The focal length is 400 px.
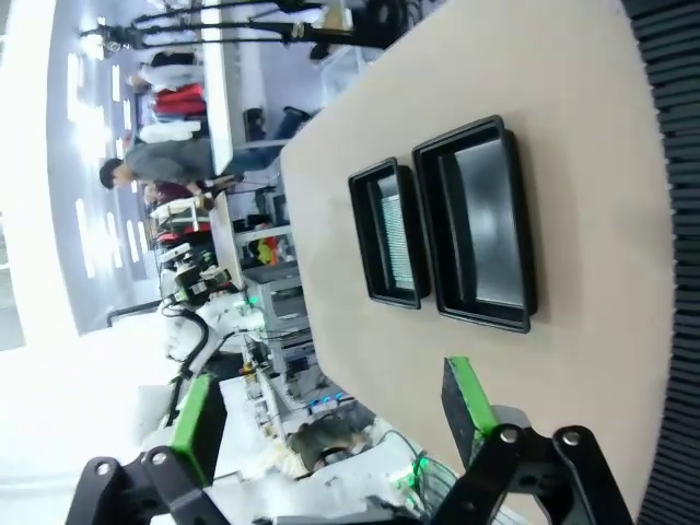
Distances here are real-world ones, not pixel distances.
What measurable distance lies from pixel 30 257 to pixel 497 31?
4.608 m

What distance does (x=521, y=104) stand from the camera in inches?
12.01

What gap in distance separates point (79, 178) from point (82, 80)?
1.540m

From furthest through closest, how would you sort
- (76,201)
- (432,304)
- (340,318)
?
1. (76,201)
2. (340,318)
3. (432,304)

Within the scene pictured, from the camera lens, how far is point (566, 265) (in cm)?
30.4

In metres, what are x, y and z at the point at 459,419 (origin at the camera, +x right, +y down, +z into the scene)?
(0.034, 0.046, 0.115)

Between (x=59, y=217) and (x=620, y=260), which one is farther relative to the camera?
(x=59, y=217)

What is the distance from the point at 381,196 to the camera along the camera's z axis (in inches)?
22.00

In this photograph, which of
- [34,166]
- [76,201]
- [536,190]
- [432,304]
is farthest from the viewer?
[76,201]

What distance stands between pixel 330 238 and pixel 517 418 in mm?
677

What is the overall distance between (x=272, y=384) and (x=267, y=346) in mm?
448

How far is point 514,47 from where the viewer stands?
0.291 m

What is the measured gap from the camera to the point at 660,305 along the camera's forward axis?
0.225 meters

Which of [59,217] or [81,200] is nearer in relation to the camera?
[59,217]

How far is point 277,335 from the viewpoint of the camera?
2.512 meters

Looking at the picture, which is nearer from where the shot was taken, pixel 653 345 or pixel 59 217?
pixel 653 345

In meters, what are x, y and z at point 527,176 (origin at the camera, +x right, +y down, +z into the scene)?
(0.156, -0.086, 0.322)

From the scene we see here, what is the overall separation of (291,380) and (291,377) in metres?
0.020

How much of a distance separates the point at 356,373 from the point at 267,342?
71.02 inches

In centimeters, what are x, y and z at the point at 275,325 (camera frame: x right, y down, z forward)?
(-50.0, 33.8, 250.7)

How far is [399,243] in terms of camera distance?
54.0 centimetres

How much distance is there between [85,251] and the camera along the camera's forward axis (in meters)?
4.246

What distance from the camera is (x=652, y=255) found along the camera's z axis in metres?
0.226
